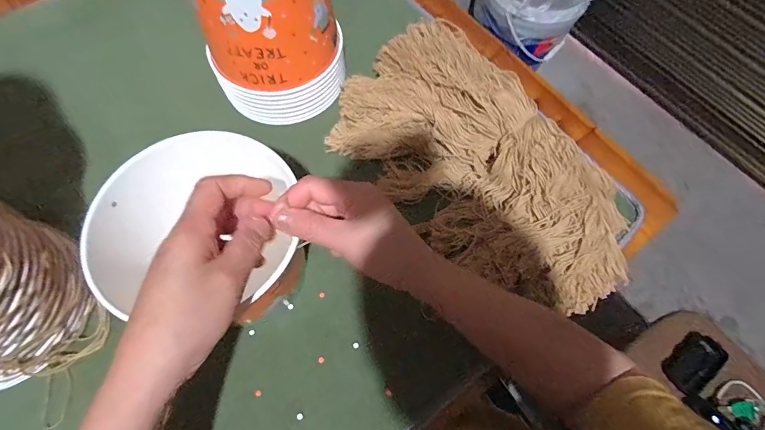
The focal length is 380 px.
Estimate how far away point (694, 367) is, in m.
0.670
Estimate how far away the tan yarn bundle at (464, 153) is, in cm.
43.3
